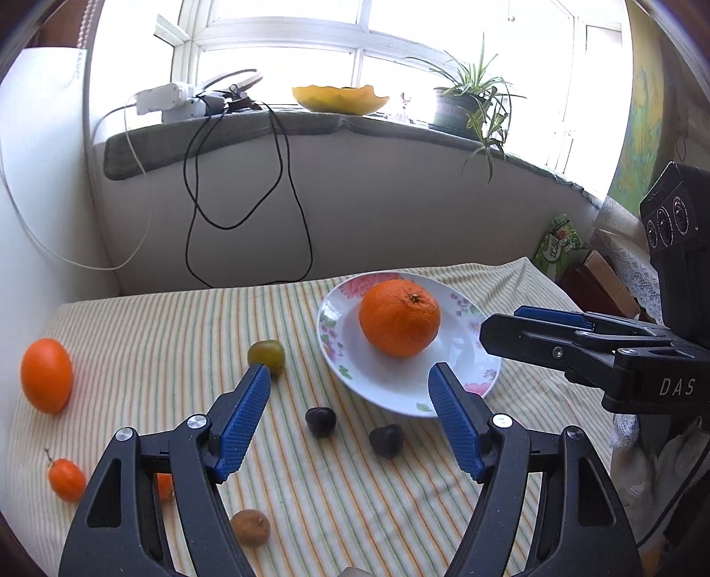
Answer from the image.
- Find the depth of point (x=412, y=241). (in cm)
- I'd say 59.0 cm.
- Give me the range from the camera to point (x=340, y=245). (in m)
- Estimated at 0.543 m.
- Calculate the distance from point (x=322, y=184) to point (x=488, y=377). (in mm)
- Just about 398 mm.
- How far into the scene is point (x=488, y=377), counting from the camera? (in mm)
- Around 206 mm.
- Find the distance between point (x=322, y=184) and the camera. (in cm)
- The camera is 45.1 cm from point (x=322, y=184).
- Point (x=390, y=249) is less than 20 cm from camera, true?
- No.
